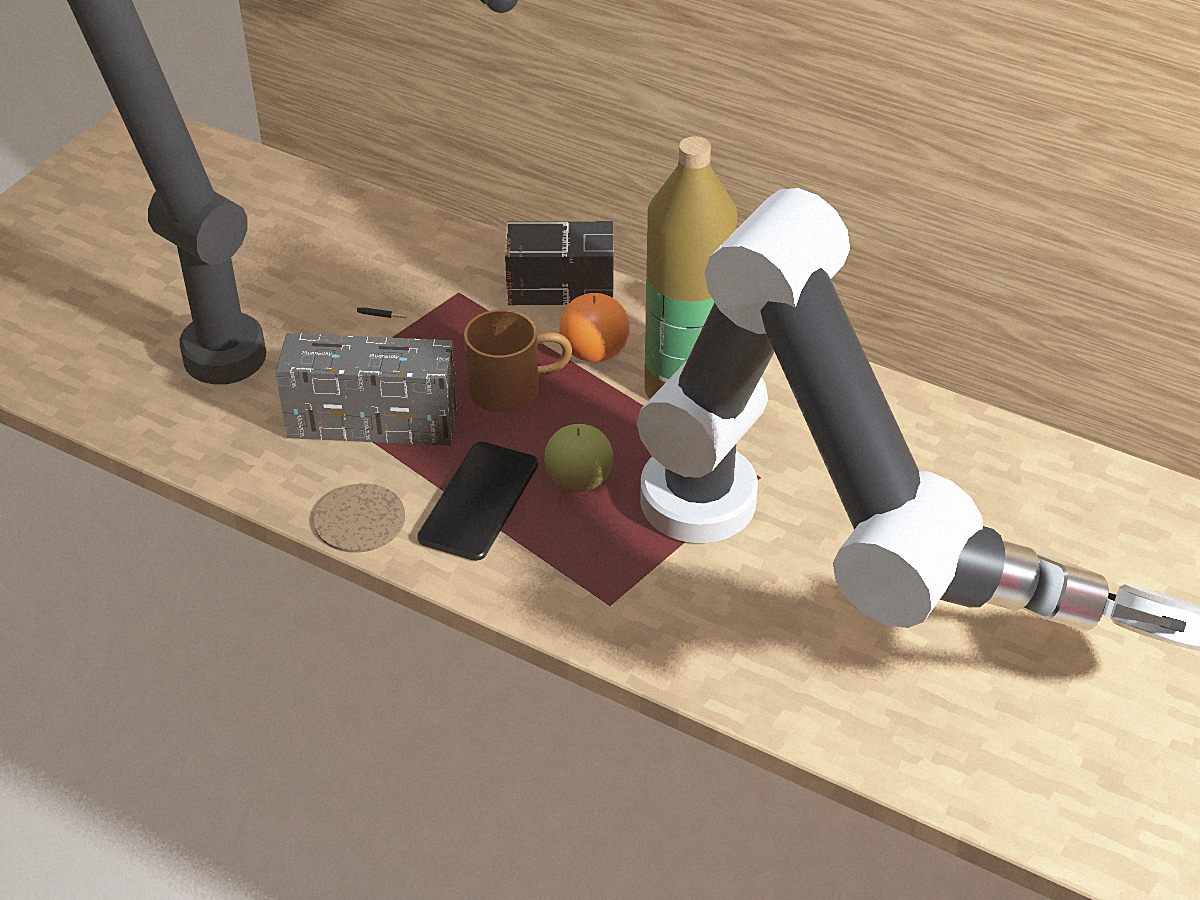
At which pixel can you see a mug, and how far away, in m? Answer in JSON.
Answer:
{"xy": [516, 363], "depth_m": 1.887}

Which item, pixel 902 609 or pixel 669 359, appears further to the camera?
pixel 669 359

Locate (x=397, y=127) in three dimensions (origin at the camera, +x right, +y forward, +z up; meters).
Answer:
(-0.276, 2.499, 0.440)

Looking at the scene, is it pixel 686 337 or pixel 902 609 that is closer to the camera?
pixel 902 609

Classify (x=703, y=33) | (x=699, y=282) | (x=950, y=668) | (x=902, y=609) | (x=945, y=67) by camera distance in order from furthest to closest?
(x=703, y=33) → (x=945, y=67) → (x=699, y=282) → (x=950, y=668) → (x=902, y=609)

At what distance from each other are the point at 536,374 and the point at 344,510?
0.26m

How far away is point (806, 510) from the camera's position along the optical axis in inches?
72.04

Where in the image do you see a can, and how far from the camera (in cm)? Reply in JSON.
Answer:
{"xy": [1160, 609], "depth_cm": 153.5}

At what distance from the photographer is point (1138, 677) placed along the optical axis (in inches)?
66.12

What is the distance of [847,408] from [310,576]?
4.604 ft

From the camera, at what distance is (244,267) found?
2104mm

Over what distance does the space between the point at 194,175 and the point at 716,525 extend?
613 millimetres

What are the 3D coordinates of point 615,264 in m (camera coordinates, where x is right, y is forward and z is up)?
(0.021, 2.451, 0.248)

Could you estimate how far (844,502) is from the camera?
1.51m

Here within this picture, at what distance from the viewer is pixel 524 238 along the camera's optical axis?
2.03 m

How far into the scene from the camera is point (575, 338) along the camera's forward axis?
1.94 meters

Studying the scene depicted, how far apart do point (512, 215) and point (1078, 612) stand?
1218 millimetres

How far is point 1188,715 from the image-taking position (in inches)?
64.91

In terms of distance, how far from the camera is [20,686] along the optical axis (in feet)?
8.48
